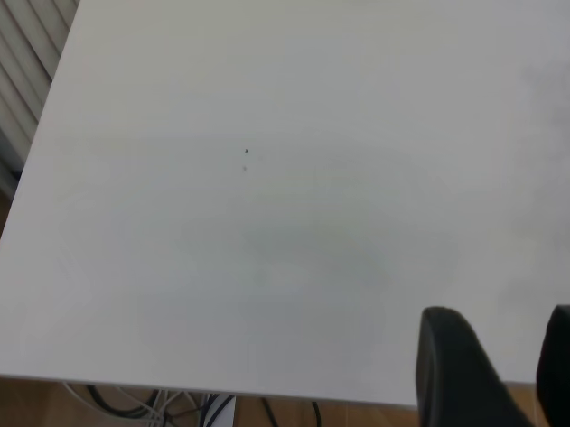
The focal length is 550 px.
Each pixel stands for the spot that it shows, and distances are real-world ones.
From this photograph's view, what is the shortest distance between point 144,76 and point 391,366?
386 millimetres

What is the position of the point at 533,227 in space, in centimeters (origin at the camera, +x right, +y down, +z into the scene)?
(22.3, 1.3, 49.9)

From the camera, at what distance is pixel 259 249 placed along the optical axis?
1.620ft

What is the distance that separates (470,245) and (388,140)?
131 mm

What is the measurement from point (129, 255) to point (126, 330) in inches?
2.72

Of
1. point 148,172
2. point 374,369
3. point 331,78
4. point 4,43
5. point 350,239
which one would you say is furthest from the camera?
point 4,43

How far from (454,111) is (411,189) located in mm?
105

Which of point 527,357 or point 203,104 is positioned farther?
point 203,104

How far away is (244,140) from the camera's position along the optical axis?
0.551 metres

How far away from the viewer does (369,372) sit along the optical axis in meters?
0.442

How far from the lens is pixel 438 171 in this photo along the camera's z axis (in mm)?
529

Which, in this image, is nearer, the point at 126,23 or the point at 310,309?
the point at 310,309

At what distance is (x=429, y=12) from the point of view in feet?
2.060

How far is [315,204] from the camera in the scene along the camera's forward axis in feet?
1.689

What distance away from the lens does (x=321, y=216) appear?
0.509 meters

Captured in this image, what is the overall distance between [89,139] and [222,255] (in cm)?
18.8

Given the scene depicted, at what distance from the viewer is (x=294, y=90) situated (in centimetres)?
57.9

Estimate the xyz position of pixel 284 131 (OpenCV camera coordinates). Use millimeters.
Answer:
(-1, -83, 555)

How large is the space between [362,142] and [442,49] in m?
0.152

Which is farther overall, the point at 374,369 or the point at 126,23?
the point at 126,23

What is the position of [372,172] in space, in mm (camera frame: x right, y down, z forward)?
(84, -39, 530)

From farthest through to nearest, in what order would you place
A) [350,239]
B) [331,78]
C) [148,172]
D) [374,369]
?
[331,78]
[148,172]
[350,239]
[374,369]

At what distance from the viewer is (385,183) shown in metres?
0.524
